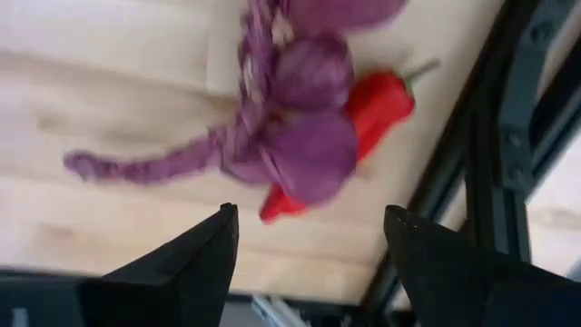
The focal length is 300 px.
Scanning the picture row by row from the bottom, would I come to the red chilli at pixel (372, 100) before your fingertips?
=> No.
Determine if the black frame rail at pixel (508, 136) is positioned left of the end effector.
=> no
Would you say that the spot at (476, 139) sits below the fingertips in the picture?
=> No.
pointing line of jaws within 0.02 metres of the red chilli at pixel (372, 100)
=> no
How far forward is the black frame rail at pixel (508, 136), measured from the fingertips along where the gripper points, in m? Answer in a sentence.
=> Along where the gripper points, the separation between its tips and the black frame rail at pixel (508, 136) is 0.054 metres.
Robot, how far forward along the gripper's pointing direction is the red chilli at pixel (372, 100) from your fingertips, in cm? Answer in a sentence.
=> The forward offset of the red chilli at pixel (372, 100) from the gripper's fingertips along the gripper's pointing direction is 7.4 centimetres.
